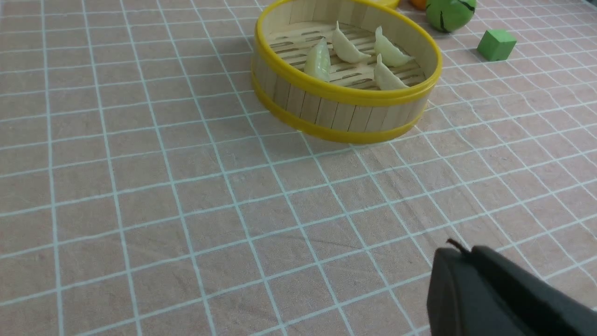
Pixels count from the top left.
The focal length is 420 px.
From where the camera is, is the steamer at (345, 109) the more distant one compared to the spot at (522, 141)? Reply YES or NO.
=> NO
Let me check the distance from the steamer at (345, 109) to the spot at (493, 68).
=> 34.5 cm
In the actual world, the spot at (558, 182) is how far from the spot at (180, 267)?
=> 44.6 cm
